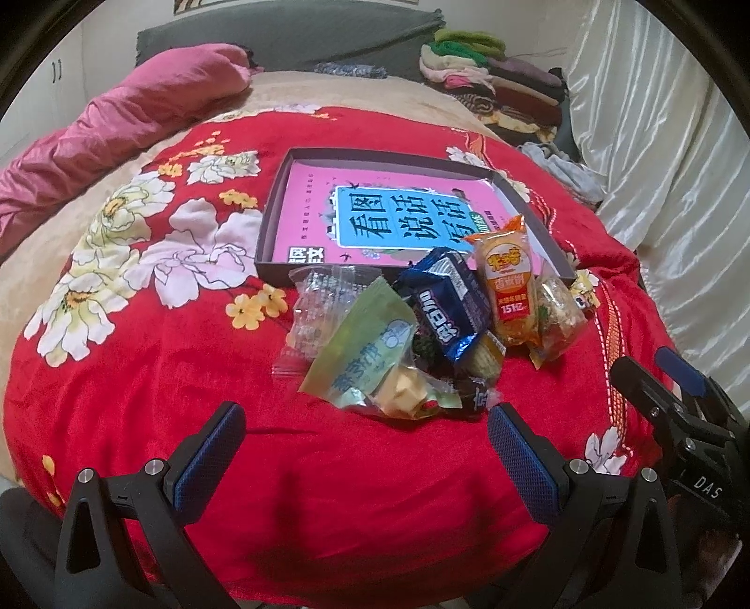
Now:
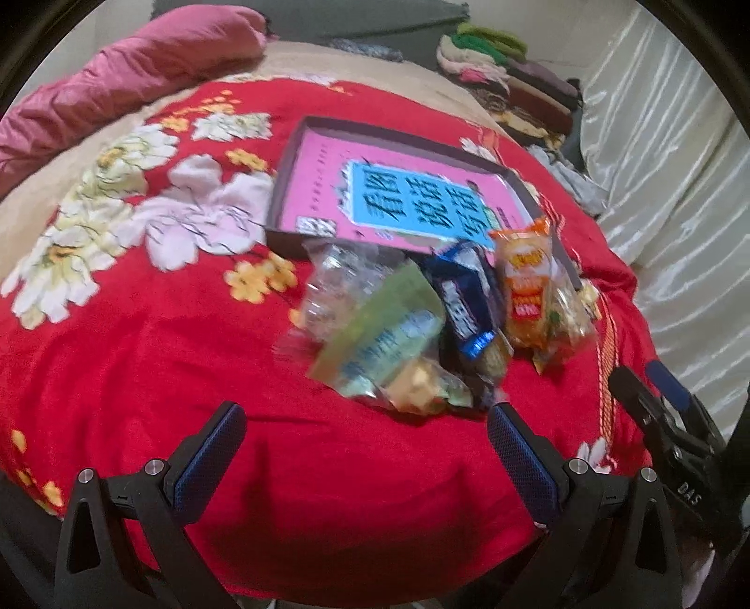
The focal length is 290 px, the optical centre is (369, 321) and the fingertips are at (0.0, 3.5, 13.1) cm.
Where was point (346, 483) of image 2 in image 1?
[343, 487]
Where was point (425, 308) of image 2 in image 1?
[400, 319]
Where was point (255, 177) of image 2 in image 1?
[247, 214]
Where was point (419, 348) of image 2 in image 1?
[399, 357]
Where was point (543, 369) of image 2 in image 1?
[541, 364]
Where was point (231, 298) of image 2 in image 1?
[232, 328]
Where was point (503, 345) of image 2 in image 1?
[493, 345]
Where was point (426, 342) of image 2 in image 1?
[404, 351]
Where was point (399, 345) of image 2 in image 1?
[382, 355]
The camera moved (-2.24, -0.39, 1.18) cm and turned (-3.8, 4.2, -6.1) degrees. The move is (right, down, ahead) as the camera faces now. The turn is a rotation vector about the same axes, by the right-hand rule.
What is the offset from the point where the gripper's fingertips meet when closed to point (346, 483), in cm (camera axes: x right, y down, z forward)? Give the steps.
Match in image 1: (343, 487)
Lens distortion: too large to triangulate
Depth: about 13.5 cm
Right of the camera: about -1.2 cm
Down from the camera: about 8.5 cm
From the fingertips = (right, down, depth) - fingertips = (-1.2, 8.5, 13.5) - (0.0, 3.5, 13.1) = (-1.2, 5.0, 0.4) cm
Between the fingers? no
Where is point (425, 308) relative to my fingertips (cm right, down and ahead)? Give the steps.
Match in image 1: (400, 319)
Lens distortion: small
With the camera's turn undone = (400, 319) rotated by (3.8, -4.2, 6.1) degrees = (380, 302)
Parallax in x = 380 - 425 = -45 px
Pixels from centre = 380 - 369 = 11 px
Depth = (focal length * move right - pixels from centre * move ahead) / parallax = (290 * (-2.24) - 11 * 1.18) / (-45) = (-649.6 - 12.98) / (-45) = -662.58 / (-45) = 14.7 cm
Right of the camera = (x - centre x) * depth / focal length = (425 - 369) * 14.7 / 290 = 2.8 cm
Down from the camera = (y - centre y) * depth / focal length = (308 - 321) * 14.7 / 290 = -0.7 cm
From the fingertips = (right, down, depth) - fingertips = (2.8, -0.7, 14.7) - (0.0, 3.5, 13.1) = (2.8, -4.2, 1.6) cm
Between the fingers? no
